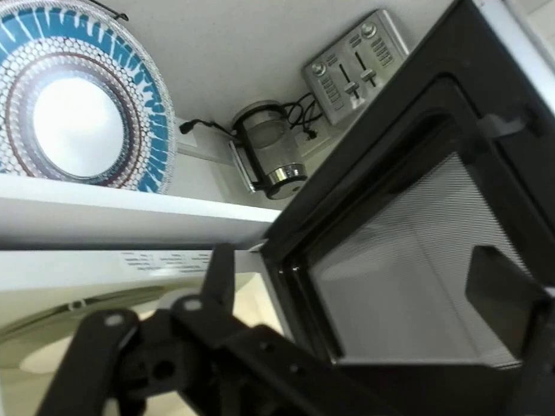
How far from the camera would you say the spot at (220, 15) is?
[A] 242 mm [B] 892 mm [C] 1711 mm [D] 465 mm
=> [B]
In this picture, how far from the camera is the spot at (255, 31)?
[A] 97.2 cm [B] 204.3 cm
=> [A]
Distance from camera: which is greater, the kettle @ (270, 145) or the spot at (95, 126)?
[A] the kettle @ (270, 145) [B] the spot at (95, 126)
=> [A]
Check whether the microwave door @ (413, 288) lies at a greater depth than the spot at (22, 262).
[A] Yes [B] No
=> [A]
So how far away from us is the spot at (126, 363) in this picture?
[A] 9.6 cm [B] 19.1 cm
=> [A]
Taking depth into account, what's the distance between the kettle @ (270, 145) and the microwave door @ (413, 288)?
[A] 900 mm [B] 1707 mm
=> [A]
